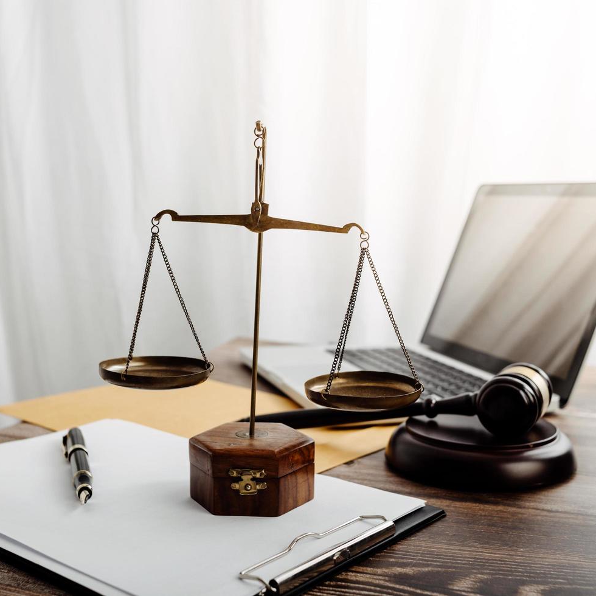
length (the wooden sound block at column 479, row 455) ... 10 centimeters.
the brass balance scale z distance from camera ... 53 centimeters.
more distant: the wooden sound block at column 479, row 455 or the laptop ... The laptop.
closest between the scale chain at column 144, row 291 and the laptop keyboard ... The scale chain.
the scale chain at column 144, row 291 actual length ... 8 centimeters.
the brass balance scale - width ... 19 centimeters.
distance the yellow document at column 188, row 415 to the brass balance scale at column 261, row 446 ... 19 centimeters.
